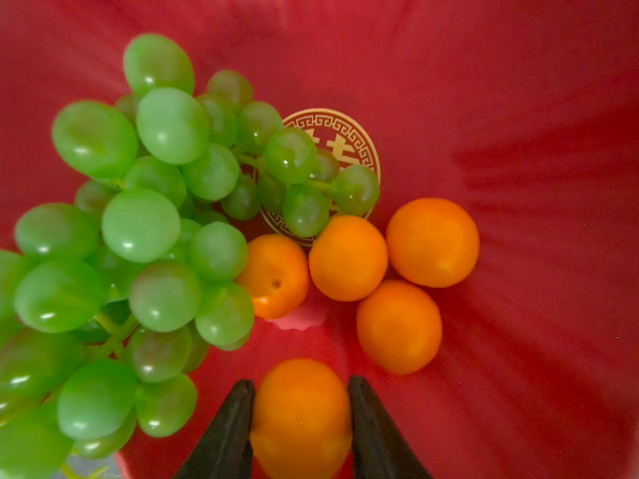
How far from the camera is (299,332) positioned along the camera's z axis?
0.428 ft

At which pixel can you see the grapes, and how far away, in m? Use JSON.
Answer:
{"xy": [141, 224], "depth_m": 0.064}

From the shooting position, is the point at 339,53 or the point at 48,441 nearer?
the point at 48,441

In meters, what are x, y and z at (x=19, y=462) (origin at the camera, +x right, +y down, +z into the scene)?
(-0.077, 0.053, 0.063)

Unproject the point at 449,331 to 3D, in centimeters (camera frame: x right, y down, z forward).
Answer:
(5.2, 3.5, 11.3)

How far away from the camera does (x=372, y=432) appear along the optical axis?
69mm

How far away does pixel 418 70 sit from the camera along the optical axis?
119 mm

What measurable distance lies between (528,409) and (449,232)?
0.188 ft

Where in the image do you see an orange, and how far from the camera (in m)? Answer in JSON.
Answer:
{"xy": [300, 418], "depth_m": 0.076}

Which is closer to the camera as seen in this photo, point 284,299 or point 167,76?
point 167,76

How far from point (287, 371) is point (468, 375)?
68 millimetres

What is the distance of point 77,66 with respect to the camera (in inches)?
3.98

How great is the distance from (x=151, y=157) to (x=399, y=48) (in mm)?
109

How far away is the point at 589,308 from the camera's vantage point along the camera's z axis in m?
0.09

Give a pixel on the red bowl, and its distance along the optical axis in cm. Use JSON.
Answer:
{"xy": [547, 124], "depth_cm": 9.9}

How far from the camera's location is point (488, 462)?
3.56 inches

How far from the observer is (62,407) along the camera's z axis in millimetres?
65

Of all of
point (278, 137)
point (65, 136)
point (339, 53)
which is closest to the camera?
point (65, 136)

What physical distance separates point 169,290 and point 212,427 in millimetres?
35

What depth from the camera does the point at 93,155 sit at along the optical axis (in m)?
0.07
